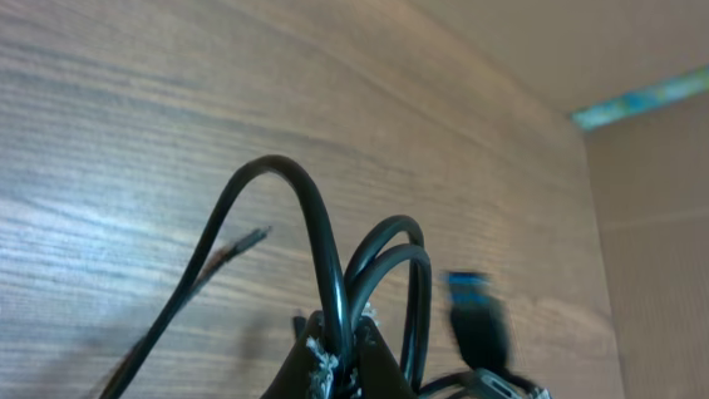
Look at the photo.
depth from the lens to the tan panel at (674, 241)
Depth: 0.67 m.
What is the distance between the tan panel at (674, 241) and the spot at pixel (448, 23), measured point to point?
Somewhere around 0.52 m.
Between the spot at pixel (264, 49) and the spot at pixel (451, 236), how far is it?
They're about 0.30 m apart.
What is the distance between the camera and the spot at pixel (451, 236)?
0.50 m.
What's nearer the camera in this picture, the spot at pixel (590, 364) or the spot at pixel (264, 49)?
Should be the spot at pixel (264, 49).
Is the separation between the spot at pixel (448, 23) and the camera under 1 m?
yes
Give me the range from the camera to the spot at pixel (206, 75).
That's 0.34 m.
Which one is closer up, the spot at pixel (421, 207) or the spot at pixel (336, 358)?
The spot at pixel (336, 358) sits closer.
